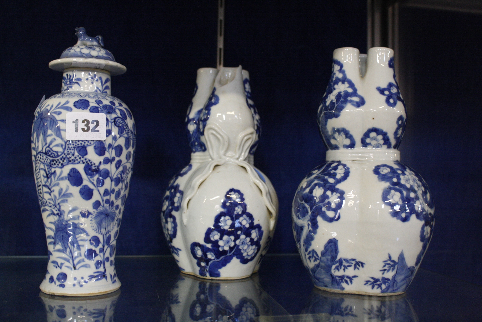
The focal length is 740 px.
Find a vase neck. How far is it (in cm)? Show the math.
Position in the image: (364, 154)
Edge pixels: (326, 155), (399, 154)
Span in the image = √((399 − 326)² + (155 − 154)²) = 73 px
True span ≈ 7.4 cm
Distance = focal length × true span / span in the image = 740 × 7.4 / 73 = 75.0 cm
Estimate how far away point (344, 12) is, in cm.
97.6
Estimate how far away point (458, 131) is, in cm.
83.1
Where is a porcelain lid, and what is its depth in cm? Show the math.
Position in the image: (87, 55)
Edge pixels: (62, 52), (125, 66)
Span in the image = √((125 − 62)² + (66 − 52)²) = 65 px
True span ≈ 6.6 cm
Distance = focal length × true span / span in the image = 740 × 6.6 / 65 = 75.1 cm
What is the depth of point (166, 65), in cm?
94.3
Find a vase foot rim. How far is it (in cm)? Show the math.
Position in the image: (359, 292)
Edge pixels: (315, 286), (404, 292)
Span in the image = √((404 − 315)² + (292 − 286)²) = 89 px
True span ≈ 8.9 cm
Distance = focal length × true span / span in the image = 740 × 8.9 / 89 = 74.0 cm
